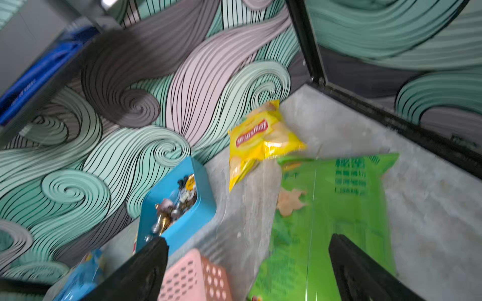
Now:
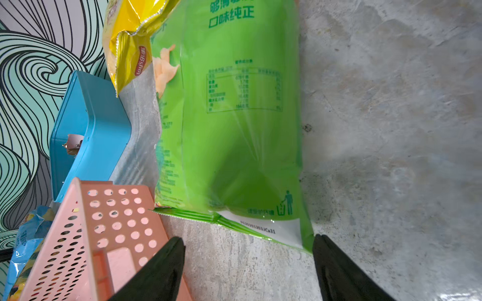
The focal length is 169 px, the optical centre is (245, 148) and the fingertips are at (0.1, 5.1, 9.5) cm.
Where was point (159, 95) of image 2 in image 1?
[283, 214]
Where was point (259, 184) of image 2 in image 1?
out of view
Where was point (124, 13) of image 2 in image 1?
[258, 148]
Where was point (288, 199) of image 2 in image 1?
out of view
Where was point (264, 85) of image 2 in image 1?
[376, 242]
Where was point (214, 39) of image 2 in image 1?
[339, 200]
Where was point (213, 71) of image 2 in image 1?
[338, 219]
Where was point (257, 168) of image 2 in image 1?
out of view
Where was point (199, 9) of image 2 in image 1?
[327, 178]
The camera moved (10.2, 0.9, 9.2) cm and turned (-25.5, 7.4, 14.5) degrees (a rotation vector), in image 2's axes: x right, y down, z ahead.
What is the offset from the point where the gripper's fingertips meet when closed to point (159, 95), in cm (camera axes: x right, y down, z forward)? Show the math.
Same point in image 1: (283, 214)
Lens distortion: small
Corrected for the turn = (283, 214) rotated by (25.5, -7.4, -14.5) degrees = (264, 128)
Parallax in x = 264 - 159 = 105 px
Pixels from centre = 264 - 245 = 19 px
Depth = (focal length × move right - pixels from centre × move ahead) / parallax = (169 × 10.2 - 19 × 9.2) / 105 = (1723.8 - 174.8) / 105 = 1549 / 105 = 14.8 cm
Right of the camera ≈ -7.6 cm
Down from the camera ≈ -4.3 cm
From the fingertips = (right, down, depth) - fingertips = (-7.6, -4.3, 14.8) - (0.1, 5.1, 9.5) = (-7.7, -9.4, 5.3) cm
Between the fingers? no
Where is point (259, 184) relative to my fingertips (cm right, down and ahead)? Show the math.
Same point in image 1: out of view, so can't triangulate
Depth by eye ≈ 10.1 cm
Right of the camera ≈ 0.9 cm
Down from the camera ≈ 2.0 cm
From the fingertips = (right, down, depth) - fingertips = (0.9, 2.0, 10.1) - (0.1, 5.1, 9.5) = (0.8, -3.1, 0.6) cm
Between the fingers? no
